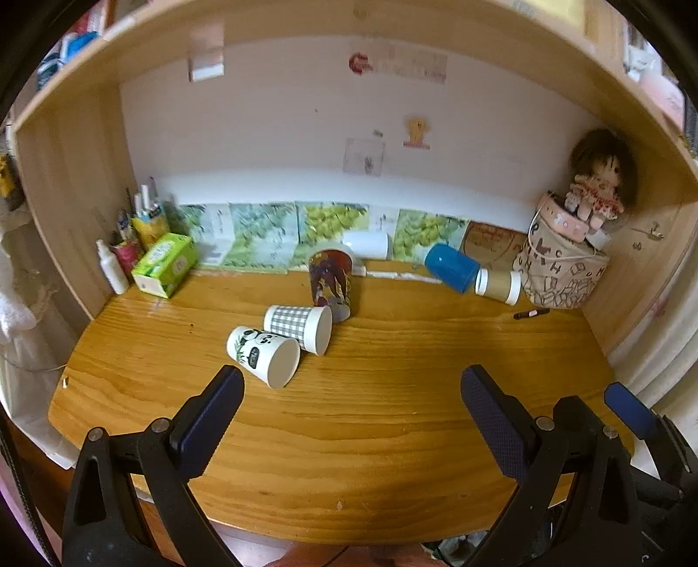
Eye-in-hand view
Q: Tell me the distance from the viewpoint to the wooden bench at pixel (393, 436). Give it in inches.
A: Approximately 12.0 inches.
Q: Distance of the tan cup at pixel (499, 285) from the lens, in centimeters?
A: Approximately 45.9 centimeters.
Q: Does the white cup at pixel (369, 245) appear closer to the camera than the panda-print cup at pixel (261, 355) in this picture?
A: No.
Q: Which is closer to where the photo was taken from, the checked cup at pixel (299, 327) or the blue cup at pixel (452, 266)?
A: The checked cup.
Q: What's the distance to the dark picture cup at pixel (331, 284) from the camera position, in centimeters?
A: Approximately 40.6 centimeters.
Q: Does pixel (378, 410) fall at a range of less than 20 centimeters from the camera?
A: No.
